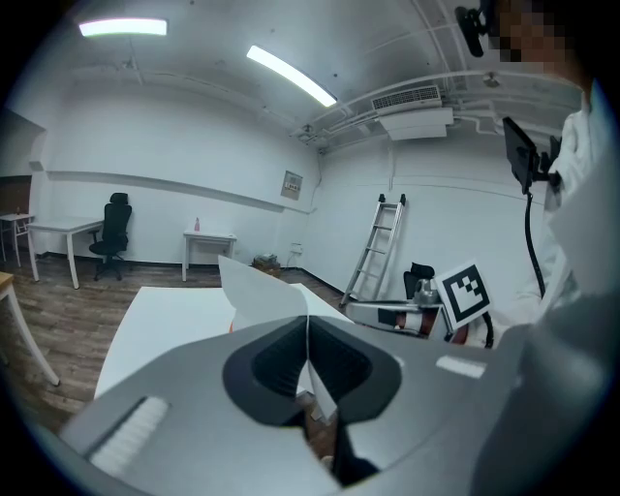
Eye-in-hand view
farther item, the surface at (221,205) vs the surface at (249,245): the surface at (249,245)
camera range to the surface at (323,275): 9 ft
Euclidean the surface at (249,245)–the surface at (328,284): 5 ft
